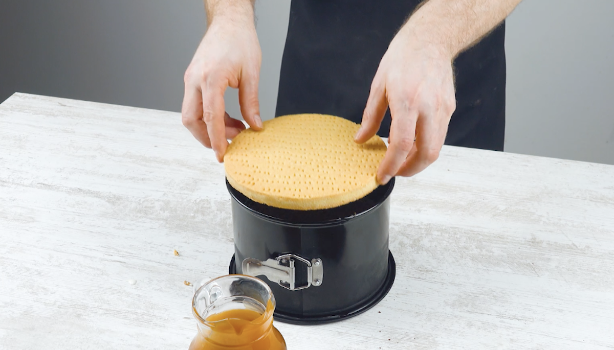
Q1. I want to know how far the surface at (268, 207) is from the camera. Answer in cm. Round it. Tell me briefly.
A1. 94 cm.

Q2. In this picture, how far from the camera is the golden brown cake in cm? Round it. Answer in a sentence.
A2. That's 96 cm.

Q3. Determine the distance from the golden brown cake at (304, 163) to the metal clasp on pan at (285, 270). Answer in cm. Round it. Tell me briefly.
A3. Roughly 12 cm in a straight line.

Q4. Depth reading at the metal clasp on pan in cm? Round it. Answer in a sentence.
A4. I'd estimate 95 cm.

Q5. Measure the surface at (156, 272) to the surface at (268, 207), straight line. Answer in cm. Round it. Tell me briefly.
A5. Around 19 cm, point to point.

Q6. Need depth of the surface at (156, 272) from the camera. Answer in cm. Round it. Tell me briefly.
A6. Close to 104 cm.

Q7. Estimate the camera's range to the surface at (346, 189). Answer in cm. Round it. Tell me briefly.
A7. Approximately 92 cm.

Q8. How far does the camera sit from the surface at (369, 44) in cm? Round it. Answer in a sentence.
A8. It's 133 cm away.

